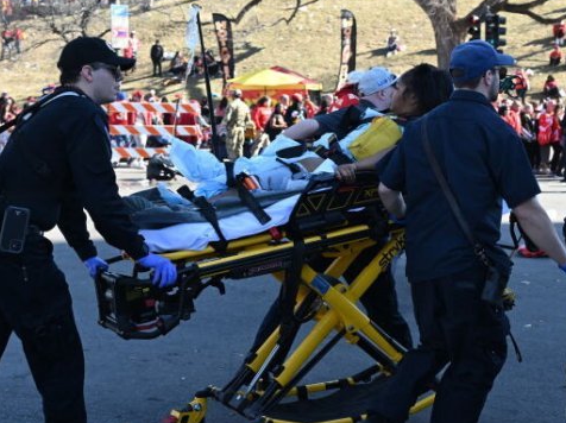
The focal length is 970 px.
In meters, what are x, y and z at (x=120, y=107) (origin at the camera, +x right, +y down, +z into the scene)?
(-3.58, -2.31, 21.51)

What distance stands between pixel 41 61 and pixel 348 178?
5158 cm

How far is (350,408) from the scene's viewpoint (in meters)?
5.04

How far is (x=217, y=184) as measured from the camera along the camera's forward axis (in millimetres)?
4715

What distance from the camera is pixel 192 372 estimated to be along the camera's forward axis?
6.21 metres

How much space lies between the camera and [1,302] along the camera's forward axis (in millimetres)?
4167

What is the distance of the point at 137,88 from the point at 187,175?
40.8 metres

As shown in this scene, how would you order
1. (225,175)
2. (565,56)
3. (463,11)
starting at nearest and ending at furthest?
(225,175) → (565,56) → (463,11)

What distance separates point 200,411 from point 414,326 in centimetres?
286

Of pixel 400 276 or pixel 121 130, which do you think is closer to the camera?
pixel 400 276

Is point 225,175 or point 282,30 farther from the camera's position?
point 282,30

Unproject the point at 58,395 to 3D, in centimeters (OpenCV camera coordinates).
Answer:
(-98, 80, 434)

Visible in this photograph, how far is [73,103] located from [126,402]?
214 cm

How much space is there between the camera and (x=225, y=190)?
469 centimetres

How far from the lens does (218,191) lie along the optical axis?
15.4 ft

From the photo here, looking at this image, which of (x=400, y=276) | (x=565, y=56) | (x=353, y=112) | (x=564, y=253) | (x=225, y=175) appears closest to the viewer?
(x=564, y=253)

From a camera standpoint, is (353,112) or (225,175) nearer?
(225,175)

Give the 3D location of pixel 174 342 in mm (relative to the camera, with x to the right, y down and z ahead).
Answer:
(-760, 918, 6915)

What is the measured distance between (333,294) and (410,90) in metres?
1.16

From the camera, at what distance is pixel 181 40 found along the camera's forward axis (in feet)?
173

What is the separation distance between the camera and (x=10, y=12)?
60.1 meters

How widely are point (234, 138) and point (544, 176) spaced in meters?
7.06

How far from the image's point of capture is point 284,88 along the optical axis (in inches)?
1212
